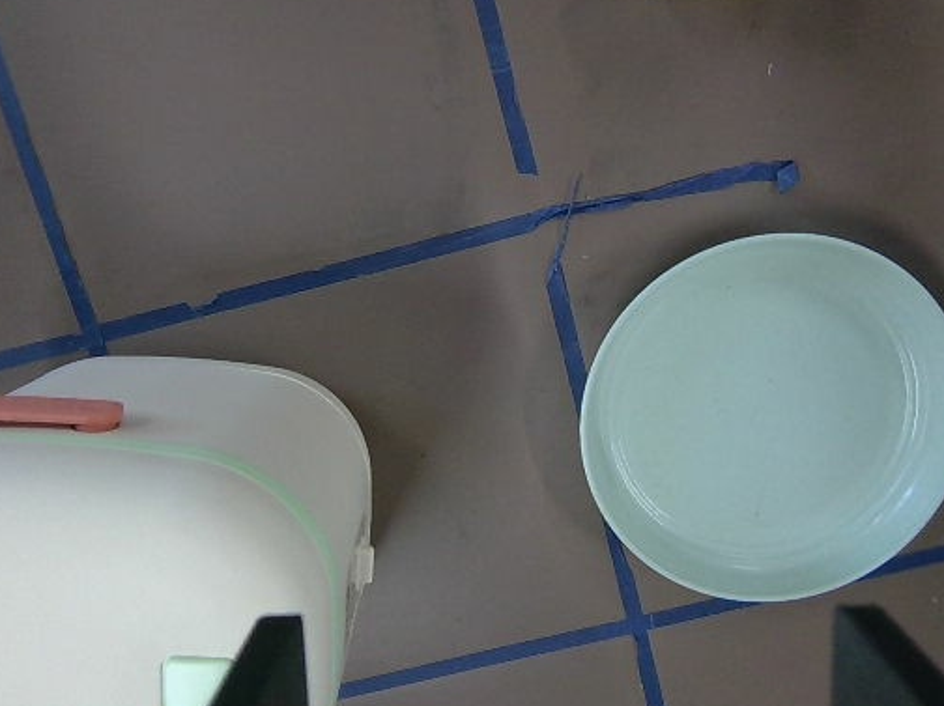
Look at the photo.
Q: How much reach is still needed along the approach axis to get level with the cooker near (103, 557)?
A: 5 inches.
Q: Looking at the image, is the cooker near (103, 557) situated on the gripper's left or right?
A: Left.
